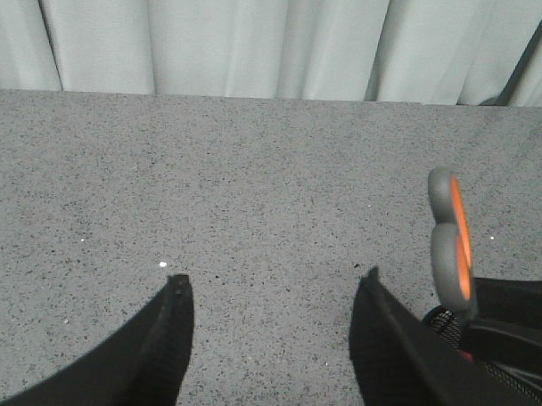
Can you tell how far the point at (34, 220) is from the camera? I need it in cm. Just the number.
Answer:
39.8
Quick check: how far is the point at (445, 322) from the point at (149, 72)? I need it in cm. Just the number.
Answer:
42.7
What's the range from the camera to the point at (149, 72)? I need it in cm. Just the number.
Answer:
53.2
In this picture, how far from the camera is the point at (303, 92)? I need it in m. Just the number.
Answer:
0.601
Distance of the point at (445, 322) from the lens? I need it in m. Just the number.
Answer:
0.293
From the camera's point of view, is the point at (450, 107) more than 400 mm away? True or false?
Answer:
true
